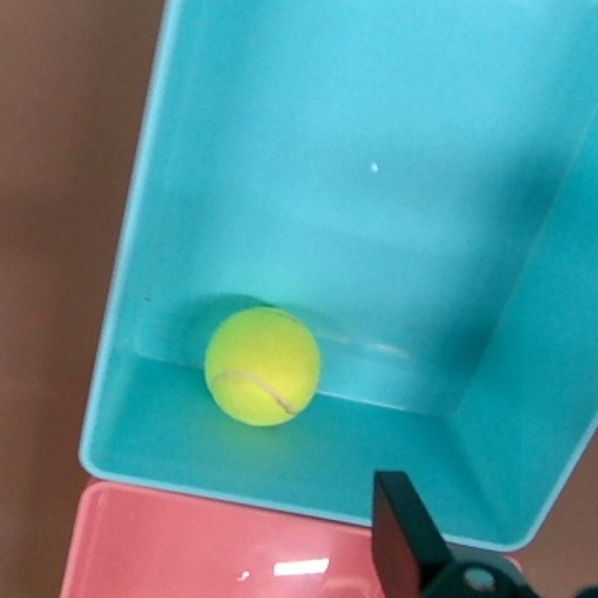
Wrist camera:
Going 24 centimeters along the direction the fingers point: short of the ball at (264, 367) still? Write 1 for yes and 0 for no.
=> 0
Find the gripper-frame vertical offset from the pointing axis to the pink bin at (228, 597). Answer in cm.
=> Move the gripper 24.1 centimeters down.
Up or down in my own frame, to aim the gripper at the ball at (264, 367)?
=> Shift down.
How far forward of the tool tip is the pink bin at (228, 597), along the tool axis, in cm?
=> Roughly 29.7 centimeters ahead of the tips.
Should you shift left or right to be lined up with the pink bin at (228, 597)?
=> Pretty sure it's right.
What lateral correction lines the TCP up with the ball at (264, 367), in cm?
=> About 3.0 centimeters to the right.
